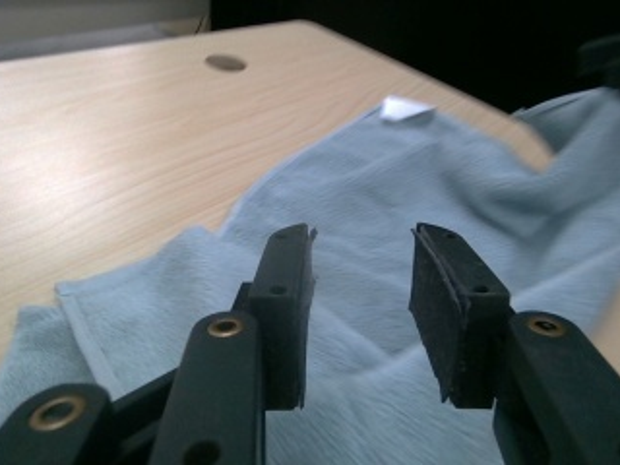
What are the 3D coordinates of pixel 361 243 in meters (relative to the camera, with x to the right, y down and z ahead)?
(0.040, 0.008, 0.325)

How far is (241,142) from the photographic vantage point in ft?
1.332

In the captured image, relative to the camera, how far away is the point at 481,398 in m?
0.078

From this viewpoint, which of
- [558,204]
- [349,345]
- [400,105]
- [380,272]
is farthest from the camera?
[400,105]

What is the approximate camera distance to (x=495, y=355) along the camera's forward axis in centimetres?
7.5

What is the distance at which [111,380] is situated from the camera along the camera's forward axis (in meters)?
0.215

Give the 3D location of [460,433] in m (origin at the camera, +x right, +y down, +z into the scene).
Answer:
(0.076, 0.101, 0.208)

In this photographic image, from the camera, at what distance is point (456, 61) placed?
3.474 feet

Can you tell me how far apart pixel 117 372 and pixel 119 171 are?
0.574 feet

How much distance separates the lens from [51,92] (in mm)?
398

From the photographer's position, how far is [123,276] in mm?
264

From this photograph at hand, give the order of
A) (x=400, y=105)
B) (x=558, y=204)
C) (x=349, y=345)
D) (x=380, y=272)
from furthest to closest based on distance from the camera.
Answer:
(x=400, y=105) → (x=558, y=204) → (x=380, y=272) → (x=349, y=345)

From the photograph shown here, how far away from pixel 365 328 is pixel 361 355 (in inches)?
1.20

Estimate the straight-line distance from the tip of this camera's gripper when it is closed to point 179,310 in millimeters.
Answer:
173

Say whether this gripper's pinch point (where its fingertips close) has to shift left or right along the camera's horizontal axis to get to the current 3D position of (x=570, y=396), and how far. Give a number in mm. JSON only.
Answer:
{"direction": "right", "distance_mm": 21}

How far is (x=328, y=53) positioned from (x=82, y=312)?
0.539 meters

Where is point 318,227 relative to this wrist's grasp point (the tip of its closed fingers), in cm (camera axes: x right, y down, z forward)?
(-0.6, -1.1, 21.4)

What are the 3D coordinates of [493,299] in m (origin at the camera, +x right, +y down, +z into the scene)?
(0.032, 0.012, 0.072)

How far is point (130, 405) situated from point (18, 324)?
210 millimetres

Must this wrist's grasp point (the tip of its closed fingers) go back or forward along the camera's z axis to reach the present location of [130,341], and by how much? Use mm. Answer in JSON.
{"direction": "forward", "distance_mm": 120}

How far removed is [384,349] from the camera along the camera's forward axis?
0.839 feet

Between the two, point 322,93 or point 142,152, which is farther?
point 322,93

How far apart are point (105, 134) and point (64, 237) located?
129 mm

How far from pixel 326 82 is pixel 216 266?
366mm

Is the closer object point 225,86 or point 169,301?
point 169,301

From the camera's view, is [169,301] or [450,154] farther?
[450,154]

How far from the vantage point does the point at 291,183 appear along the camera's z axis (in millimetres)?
355
